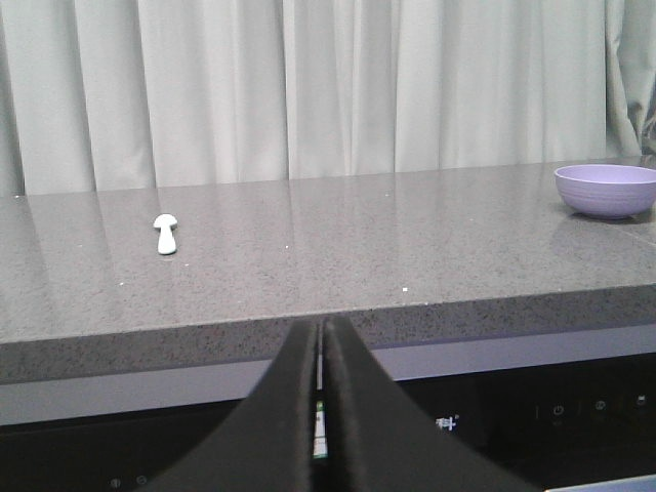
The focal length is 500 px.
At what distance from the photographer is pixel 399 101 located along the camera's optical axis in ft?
3.36

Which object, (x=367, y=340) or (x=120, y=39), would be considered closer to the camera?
(x=367, y=340)

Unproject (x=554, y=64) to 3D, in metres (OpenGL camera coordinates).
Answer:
(0.492, 0.333, -1.063)

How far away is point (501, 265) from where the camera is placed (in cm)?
54.5

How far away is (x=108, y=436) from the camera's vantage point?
48.3 cm

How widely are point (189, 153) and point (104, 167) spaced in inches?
6.72

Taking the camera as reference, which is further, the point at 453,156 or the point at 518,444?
the point at 453,156

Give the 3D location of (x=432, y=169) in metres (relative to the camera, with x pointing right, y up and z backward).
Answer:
(0.245, 0.117, -1.080)

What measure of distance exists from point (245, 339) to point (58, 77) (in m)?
0.77

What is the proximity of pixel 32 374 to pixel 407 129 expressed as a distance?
81.4cm

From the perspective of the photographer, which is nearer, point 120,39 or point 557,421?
point 557,421

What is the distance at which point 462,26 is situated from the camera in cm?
102.6

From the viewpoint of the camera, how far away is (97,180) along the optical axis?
1038mm

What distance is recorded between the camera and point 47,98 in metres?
0.99

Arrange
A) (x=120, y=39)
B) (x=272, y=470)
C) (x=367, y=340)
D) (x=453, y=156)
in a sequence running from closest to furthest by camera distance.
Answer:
(x=272, y=470), (x=367, y=340), (x=120, y=39), (x=453, y=156)

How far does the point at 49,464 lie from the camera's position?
0.48m

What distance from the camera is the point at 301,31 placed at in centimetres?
99.4

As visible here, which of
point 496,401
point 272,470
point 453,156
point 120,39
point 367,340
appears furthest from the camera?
point 453,156

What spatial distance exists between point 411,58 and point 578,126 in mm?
402

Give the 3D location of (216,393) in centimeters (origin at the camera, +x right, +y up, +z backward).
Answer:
(-9.5, -16.0, -48.5)

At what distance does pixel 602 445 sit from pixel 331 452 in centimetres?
58.6

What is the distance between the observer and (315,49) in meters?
1.02

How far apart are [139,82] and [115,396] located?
2.308 ft
